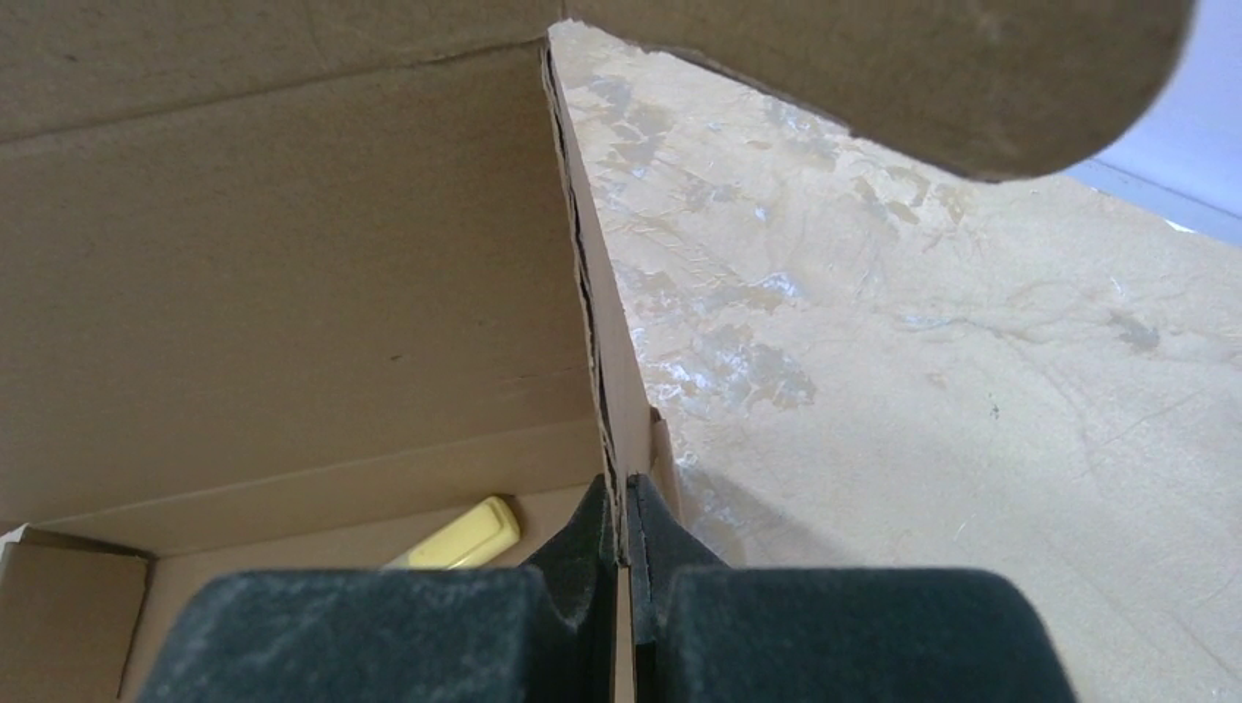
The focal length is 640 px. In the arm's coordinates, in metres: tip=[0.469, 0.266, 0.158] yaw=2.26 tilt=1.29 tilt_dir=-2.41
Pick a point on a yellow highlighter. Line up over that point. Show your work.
Yellow highlighter: pixel (467, 542)
Spot straight below the gripper: (670, 569)
Offset right in the picture ≈ -0.083 m
Offset up in the picture ≈ 0.009 m
Picture right, in the arm's axes = (cos(yaw), sin(yaw)) = (cos(2.26), sin(2.26)) = (-0.636, 0.772)
Picture up, in the arm's axes = (-sin(yaw), cos(yaw)) = (-0.772, -0.636)
Move = offset right × picture right + offset up × picture up = -0.083 × (-0.636, 0.772) + 0.009 × (-0.772, -0.636) = (0.046, -0.070) m
New position = tip + move = (0.469, 0.266) + (0.046, -0.070) = (0.515, 0.196) m
Length of the move = √(0.046² + (-0.070)²) = 0.084 m
Already lined up (within 0.02 m)? 0.084 ≥ 0.02, so no
